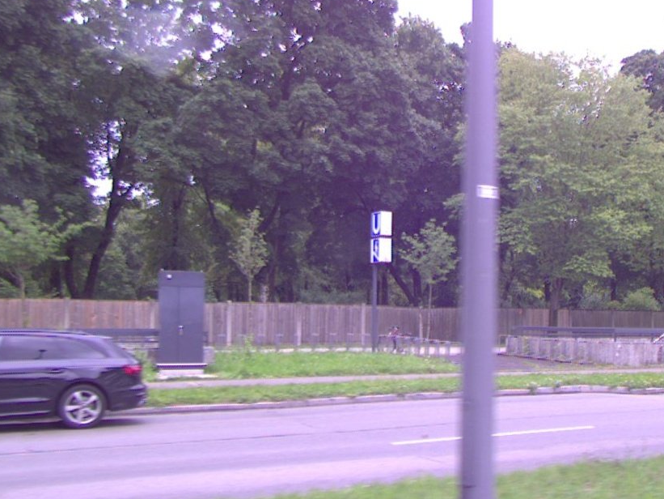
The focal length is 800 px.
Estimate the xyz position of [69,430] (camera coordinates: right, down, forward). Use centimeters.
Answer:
(-353, 239, 1135)

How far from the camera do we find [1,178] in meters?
33.7

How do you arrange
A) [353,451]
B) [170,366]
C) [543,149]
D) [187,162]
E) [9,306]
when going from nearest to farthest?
[353,451]
[170,366]
[9,306]
[543,149]
[187,162]

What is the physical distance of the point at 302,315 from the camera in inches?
1394

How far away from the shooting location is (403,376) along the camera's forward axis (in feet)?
57.5

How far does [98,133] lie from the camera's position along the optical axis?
43.4 metres

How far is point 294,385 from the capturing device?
640 inches

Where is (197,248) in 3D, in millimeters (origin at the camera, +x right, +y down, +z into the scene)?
(-8772, -14, 55385)

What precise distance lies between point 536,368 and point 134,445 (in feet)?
39.9

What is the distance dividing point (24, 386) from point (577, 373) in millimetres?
12469

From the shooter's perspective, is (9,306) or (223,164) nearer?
(9,306)

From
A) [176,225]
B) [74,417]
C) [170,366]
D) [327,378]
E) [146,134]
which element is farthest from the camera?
[176,225]

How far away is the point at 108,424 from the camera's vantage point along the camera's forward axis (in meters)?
12.0

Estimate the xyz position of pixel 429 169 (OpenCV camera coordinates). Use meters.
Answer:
(4.95, -3.85, 40.23)

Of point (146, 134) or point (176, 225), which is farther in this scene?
point (176, 225)

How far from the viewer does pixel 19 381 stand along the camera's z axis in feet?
39.6

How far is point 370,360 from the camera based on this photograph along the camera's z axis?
20064 millimetres

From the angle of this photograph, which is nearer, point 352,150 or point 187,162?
point 352,150

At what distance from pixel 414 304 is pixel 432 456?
29.6m

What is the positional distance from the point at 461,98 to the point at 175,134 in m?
32.1

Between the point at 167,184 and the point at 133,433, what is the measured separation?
1766 inches

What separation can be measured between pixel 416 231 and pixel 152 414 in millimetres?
29998

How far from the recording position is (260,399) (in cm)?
1558
